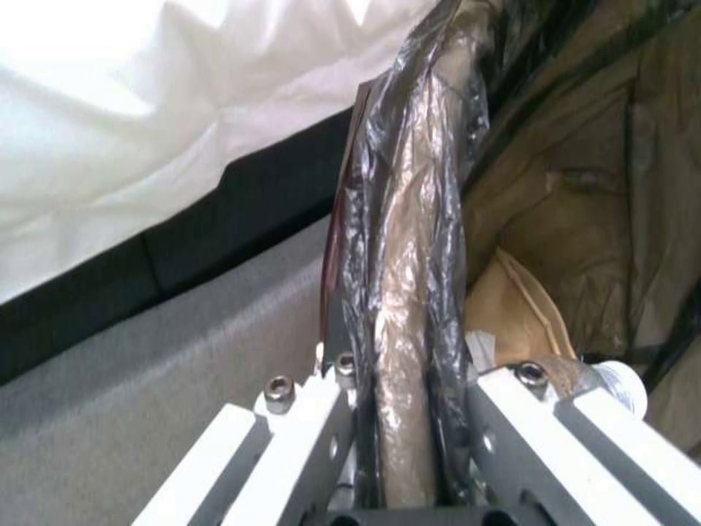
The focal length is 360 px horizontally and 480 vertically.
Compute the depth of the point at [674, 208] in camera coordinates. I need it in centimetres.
about 20.6 centimetres
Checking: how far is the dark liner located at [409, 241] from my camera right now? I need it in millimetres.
about 107 millimetres
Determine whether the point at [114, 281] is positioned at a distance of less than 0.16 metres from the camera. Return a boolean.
false
